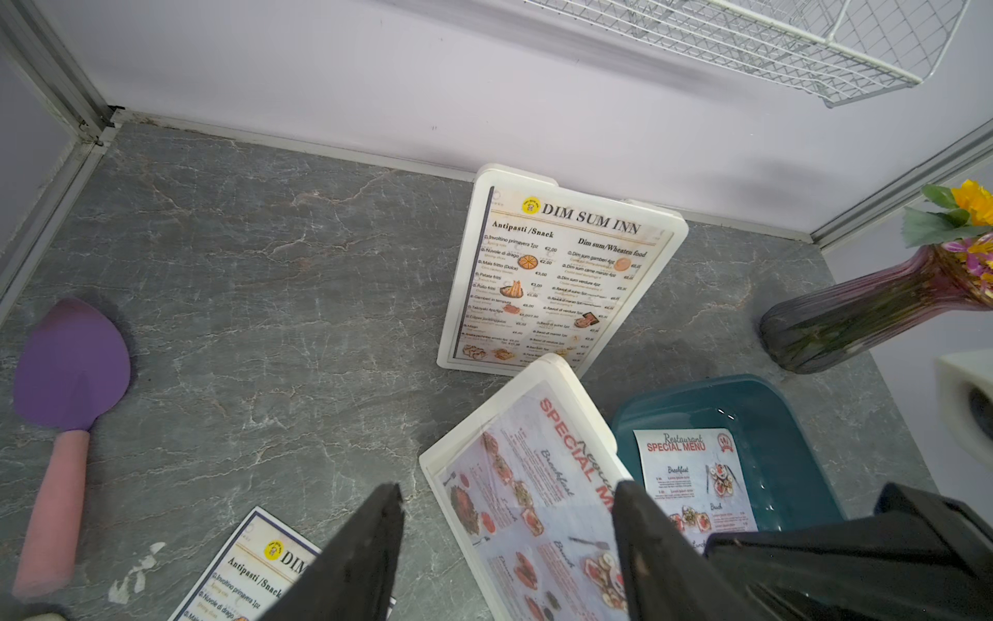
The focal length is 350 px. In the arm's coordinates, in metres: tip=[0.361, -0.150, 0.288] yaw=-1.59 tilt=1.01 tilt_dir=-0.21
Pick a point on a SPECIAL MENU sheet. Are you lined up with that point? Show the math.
SPECIAL MENU sheet: at (516, 484)
Spot straight below the gripper: (417, 512)
Offset right in the image ≈ 0.055 m
Offset up in the image ≈ 0.015 m
Image right, in the arm's axes = (cos(yaw), sin(yaw)) = (cos(-1.59), sin(-1.59)) = (-0.019, -1.000)
Image up, in the arm's axes = (-sin(yaw), cos(yaw)) = (1.000, -0.019)
Move = offset right × image right + offset up × image up = 0.055 × (-0.019, -1.000) + 0.015 × (1.000, -0.019) = (0.014, -0.055) m
Target = tip + move = (0.361, -0.150) + (0.014, -0.055) = (0.375, -0.205) m
Length of the move = √(0.014² + (-0.055)²) = 0.057 m
Lined up (within 0.02 m)? 0.057 ≥ 0.02, so no
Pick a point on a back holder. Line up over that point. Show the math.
Back holder: at (516, 175)
Spot straight below the gripper: (417, 512)
Offset right in the image ≈ 0.025 m
Offset up in the image ≈ 0.184 m
Image right, in the arm's axes = (cos(yaw), sin(yaw)) = (cos(-1.59), sin(-1.59)) = (-0.019, -1.000)
Image up, in the arm's axes = (-sin(yaw), cos(yaw)) = (1.000, -0.019)
Move = offset right × image right + offset up × image up = 0.025 × (-0.019, -1.000) + 0.184 × (1.000, -0.019) = (0.184, -0.028) m
Target = tip + move = (0.361, -0.150) + (0.184, -0.028) = (0.545, -0.178) m
Length of the move = √(0.184² + (-0.028)²) = 0.186 m
Lined up to begin with (within 0.02 m)? 0.186 ≥ 0.02, so no
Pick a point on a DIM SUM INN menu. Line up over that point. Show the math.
DIM SUM INN menu: at (559, 275)
Spot straight below the gripper: (417, 512)
Offset right in the image ≈ 0.087 m
Offset up in the image ≈ 0.166 m
Image right, in the arm's axes = (cos(yaw), sin(yaw)) = (cos(-1.59), sin(-1.59)) = (-0.019, -1.000)
Image up, in the arm's axes = (-sin(yaw), cos(yaw)) = (1.000, -0.019)
Move = offset right × image right + offset up × image up = 0.087 × (-0.019, -1.000) + 0.166 × (1.000, -0.019) = (0.164, -0.090) m
Target = tip + move = (0.361, -0.150) + (0.164, -0.090) = (0.525, -0.240) m
Length of the move = √(0.164² + (-0.090)²) = 0.187 m
Lined up to begin with (within 0.02 m)? 0.187 ≥ 0.02, so no
